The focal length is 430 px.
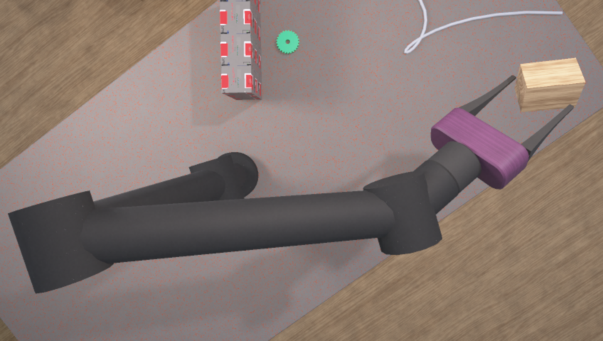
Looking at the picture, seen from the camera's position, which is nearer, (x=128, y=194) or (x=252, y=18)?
(x=128, y=194)

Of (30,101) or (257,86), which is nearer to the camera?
(257,86)

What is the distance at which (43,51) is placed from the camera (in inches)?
75.10

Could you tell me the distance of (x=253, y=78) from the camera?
85.1cm

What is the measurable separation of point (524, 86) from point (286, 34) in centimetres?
52.2

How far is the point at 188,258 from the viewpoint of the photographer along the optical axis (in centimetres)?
101.3

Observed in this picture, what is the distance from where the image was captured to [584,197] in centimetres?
187.0

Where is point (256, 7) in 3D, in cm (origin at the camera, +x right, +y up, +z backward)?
(-9.3, 33.7, -89.7)

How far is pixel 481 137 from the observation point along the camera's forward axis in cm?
57.2

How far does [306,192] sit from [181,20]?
1.245m

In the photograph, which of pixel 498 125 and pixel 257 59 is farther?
pixel 498 125

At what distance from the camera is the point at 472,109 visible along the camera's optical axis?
2.035 feet

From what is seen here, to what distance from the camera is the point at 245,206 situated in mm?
503

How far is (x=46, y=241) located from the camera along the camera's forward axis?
43.7 centimetres

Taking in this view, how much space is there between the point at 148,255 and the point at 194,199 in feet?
0.680

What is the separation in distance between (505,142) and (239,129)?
59.1cm

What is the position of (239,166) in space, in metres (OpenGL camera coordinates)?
(-0.133, 0.008, -0.936)
